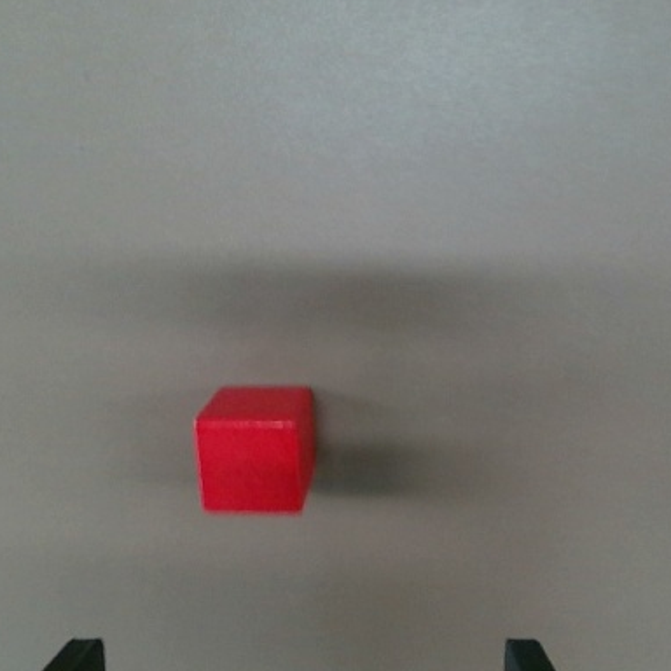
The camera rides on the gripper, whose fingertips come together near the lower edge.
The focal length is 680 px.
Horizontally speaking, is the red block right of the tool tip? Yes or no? No
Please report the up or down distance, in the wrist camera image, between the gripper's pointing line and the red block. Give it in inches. Up by 1 inch
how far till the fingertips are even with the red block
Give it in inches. 5 inches
